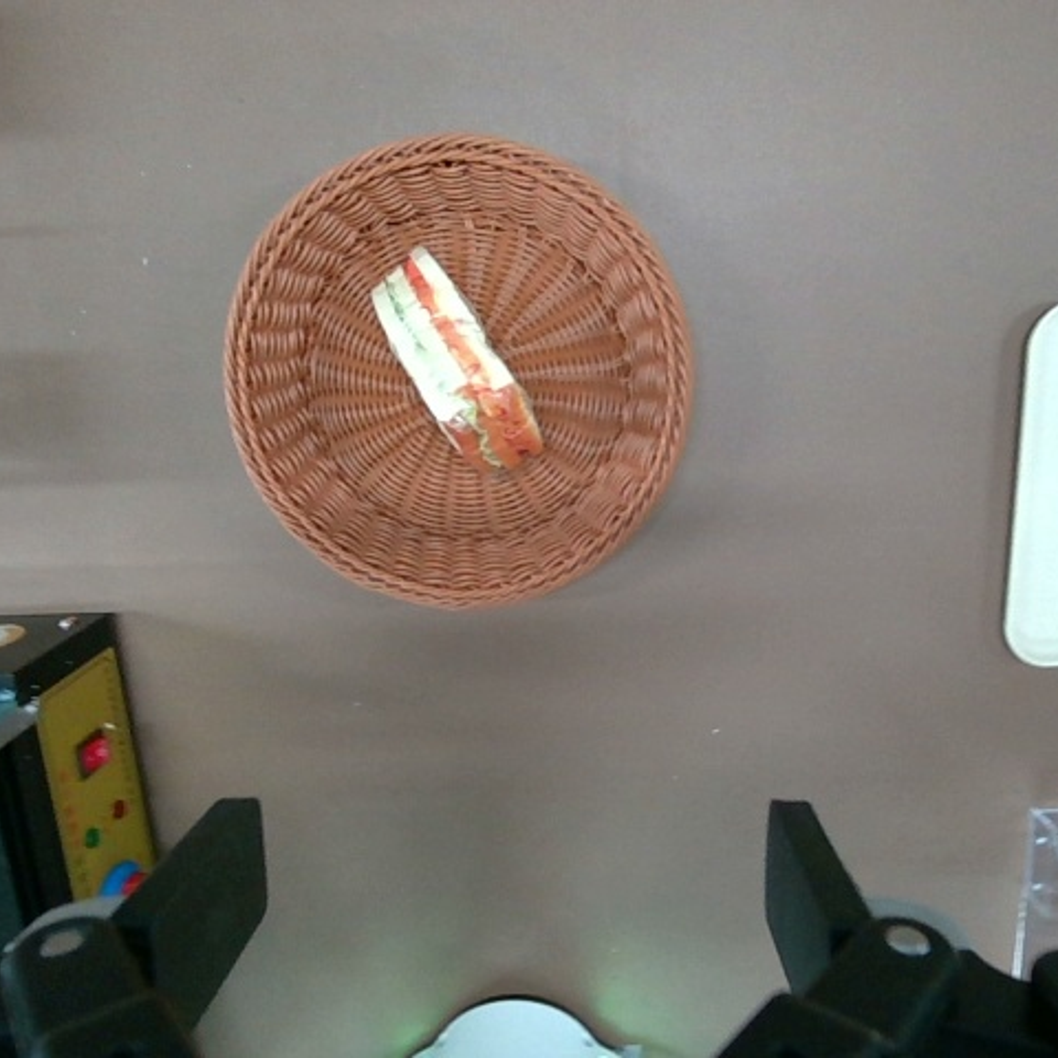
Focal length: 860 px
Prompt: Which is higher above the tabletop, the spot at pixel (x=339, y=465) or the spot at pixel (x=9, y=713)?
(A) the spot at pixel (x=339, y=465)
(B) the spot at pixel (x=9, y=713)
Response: B

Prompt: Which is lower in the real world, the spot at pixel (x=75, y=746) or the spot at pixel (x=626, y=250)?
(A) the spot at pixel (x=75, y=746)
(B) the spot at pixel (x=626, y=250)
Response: B

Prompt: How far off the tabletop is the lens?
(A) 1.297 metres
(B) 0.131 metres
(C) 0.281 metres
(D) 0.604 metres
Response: D

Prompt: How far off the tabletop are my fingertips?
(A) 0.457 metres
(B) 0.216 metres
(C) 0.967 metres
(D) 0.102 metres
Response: A

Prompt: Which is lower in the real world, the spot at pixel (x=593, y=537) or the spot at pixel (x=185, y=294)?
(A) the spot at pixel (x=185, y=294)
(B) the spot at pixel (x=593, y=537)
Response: A

